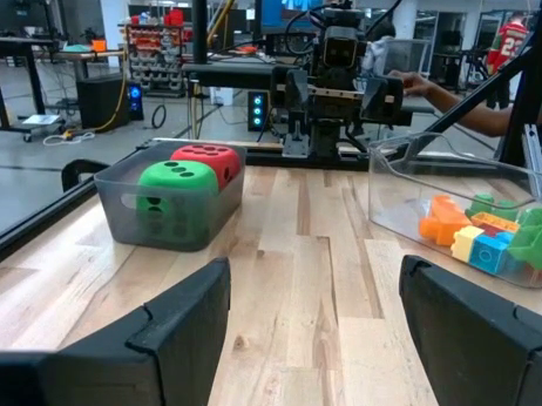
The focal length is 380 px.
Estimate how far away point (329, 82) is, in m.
0.55
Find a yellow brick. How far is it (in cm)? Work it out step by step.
Pixel: (465, 236)
Edge pixels: (456, 257), (472, 226)
Apparent span = √((472 − 456)² + (257 − 226)²) = 35 px
True span ≈ 4.1 cm
Distance = focal length × true span ÷ apparent span = 380 × 4.1 ÷ 35 = 44.5 cm
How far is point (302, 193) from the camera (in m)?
0.63
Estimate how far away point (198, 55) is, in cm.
123.9
